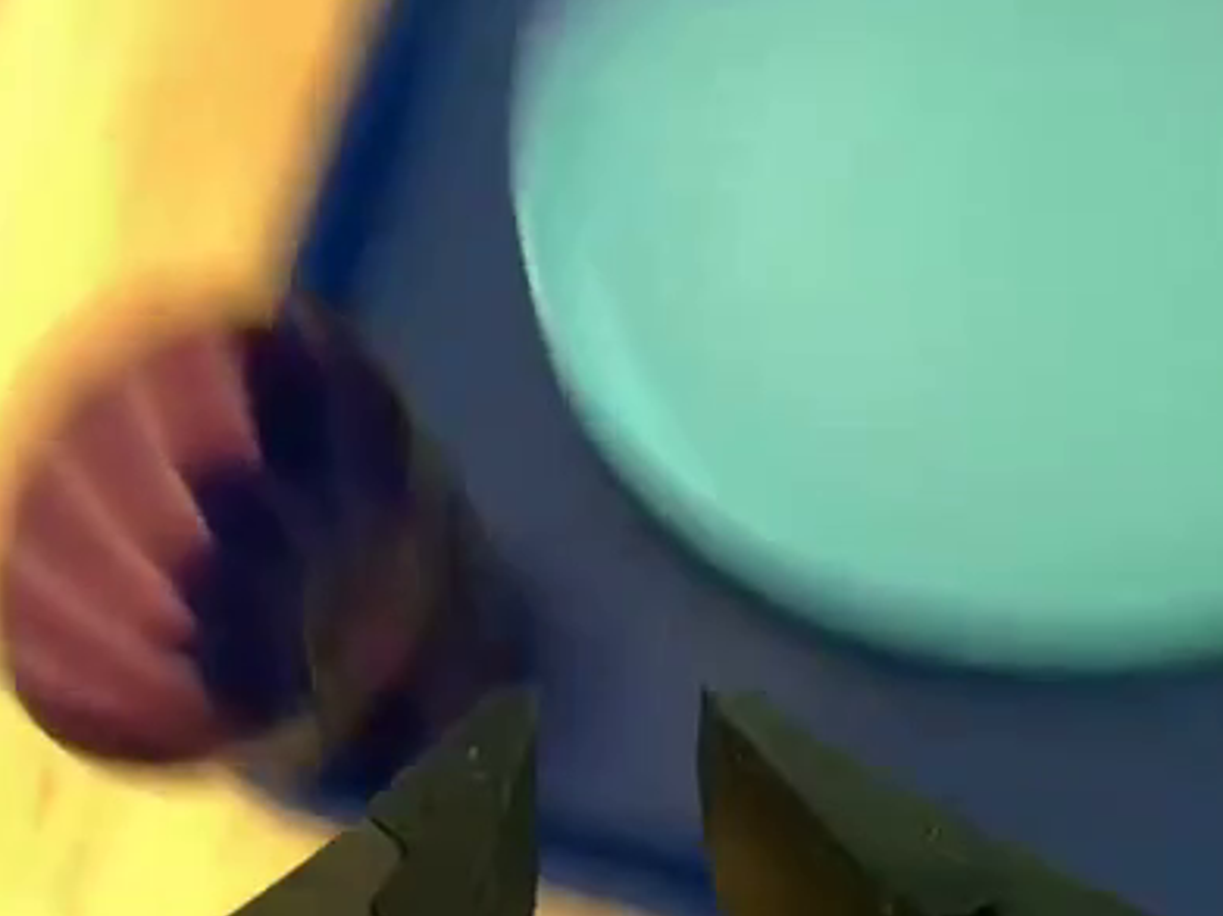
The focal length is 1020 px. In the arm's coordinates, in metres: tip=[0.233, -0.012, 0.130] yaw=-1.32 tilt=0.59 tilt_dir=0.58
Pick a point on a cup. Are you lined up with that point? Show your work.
Cup: at (192, 554)
Where the gripper would land: (694, 759)
Gap right in the image ≈ -0.081 m
Gap up in the image ≈ 0.034 m
Image right, in the arm's axes = (cos(yaw), sin(yaw)) = (cos(-1.32), sin(-1.32)) = (0.248, -0.969)
Image up, in the arm's axes = (-sin(yaw), cos(yaw)) = (0.969, 0.248)
Move = gap right × image right + gap up × image up = -0.081 × (0.248, -0.969) + 0.034 × (0.969, 0.248) = (0.013, 0.087) m
Goal = tip + move = (0.233, -0.012) + (0.013, 0.087) = (0.246, 0.075) m
Distance to move = √(0.013² + 0.087²) = 0.088 m
Lined up (within 0.02 m)? 0.088 ≥ 0.02, so no
